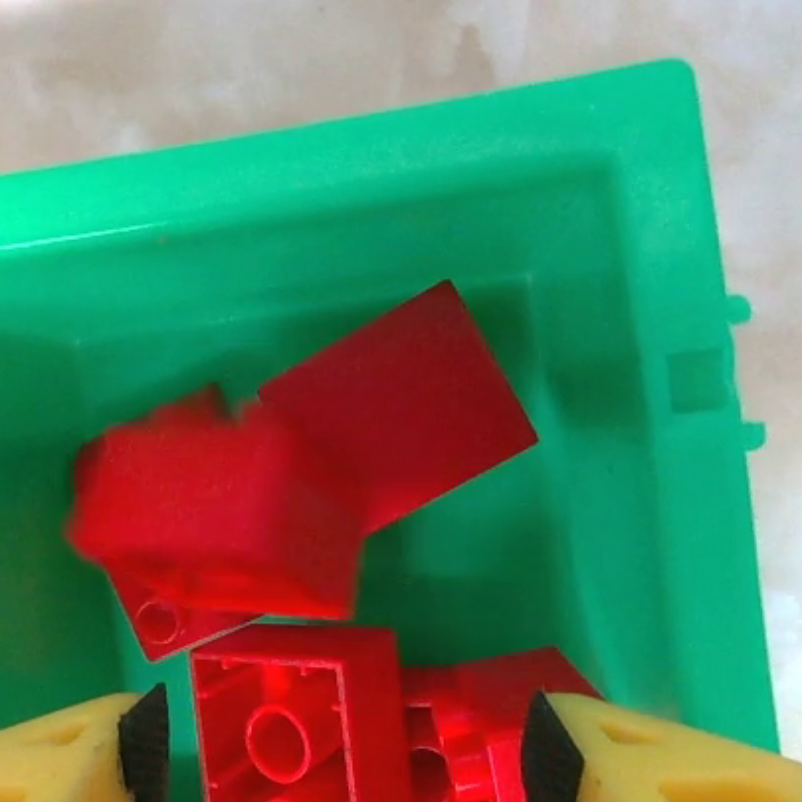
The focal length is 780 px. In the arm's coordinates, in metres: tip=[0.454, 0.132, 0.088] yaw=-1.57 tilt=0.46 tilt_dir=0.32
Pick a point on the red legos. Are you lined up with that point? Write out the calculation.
Red legos: pixel (300, 767)
Where the gripper would land: (374, 651)
Gap right in the picture ≈ -0.012 m
Gap up in the picture ≈ -0.019 m
Picture right, in the arm's axes = (cos(yaw), sin(yaw)) = (cos(-1.57), sin(-1.57)) = (0.001, -1.000)
Picture up, in the arm's axes = (-sin(yaw), cos(yaw)) = (1.000, 0.001)
Move = gap right × picture right + gap up × picture up = -0.012 × (0.001, -1.000) + (-0.019) × (1.000, 0.001) = (-0.019, 0.012) m
Target = tip + move = (0.454, 0.132) + (-0.019, 0.012) = (0.435, 0.144) m
Distance to move = √((-0.019)² + 0.012²) = 0.022 m
Lined up (within 0.02 m)? 0.022 ≥ 0.02, so no
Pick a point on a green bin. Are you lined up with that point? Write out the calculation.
Green bin: pixel (240, 173)
Where the gripper would land: (374, 651)
Gap right in the picture ≈ -0.011 m
Gap up in the picture ≈ 0.066 m
Picture right, in the arm's axes = (cos(yaw), sin(yaw)) = (cos(-1.57), sin(-1.57)) = (0.001, -1.000)
Picture up, in the arm's axes = (-sin(yaw), cos(yaw)) = (1.000, 0.001)
Move = gap right × picture right + gap up × picture up = -0.011 × (0.001, -1.000) + 0.066 × (1.000, 0.001) = (0.066, 0.011) m
Target = tip + move = (0.454, 0.132) + (0.066, 0.011) = (0.520, 0.143) m
Distance to move = √(0.066² + 0.011²) = 0.067 m
Lined up (within 0.02 m)? 0.067 ≥ 0.02, so no
